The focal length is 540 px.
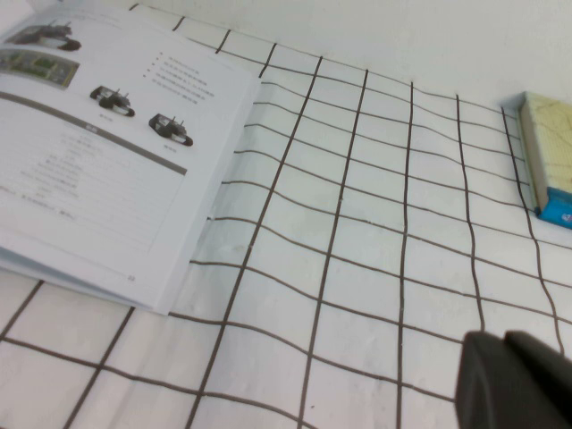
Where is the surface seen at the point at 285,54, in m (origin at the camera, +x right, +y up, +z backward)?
(0.001, 0.162, -0.513)

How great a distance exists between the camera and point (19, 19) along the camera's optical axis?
18.04 inches

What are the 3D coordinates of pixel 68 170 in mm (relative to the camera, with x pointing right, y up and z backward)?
(-127, 33, -322)

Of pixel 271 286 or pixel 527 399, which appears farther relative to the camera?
pixel 271 286

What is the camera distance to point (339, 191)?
1.255 feet

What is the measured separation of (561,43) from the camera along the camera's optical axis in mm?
485

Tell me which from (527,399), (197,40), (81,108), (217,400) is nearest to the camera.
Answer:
(527,399)

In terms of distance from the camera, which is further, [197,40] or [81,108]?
[197,40]

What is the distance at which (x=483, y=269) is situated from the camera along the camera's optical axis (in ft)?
1.16

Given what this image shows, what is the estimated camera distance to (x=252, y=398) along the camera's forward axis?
0.25m

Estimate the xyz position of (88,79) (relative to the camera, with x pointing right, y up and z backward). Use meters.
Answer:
(-0.140, 0.104, -0.389)

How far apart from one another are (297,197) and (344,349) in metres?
0.12

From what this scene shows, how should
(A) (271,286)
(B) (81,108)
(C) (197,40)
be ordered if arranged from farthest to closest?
(C) (197,40) > (B) (81,108) > (A) (271,286)

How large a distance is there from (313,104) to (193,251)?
8.09 inches

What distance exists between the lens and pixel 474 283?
34.3 cm

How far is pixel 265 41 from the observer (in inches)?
20.60

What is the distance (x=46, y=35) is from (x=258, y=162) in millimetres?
198

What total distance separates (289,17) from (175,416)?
39.6 cm

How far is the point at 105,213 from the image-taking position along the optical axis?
0.31m

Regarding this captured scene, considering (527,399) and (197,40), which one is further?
(197,40)

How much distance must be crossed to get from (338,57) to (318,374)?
1.169 ft

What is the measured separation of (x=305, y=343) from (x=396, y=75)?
1.119ft

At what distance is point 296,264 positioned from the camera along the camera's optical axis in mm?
322
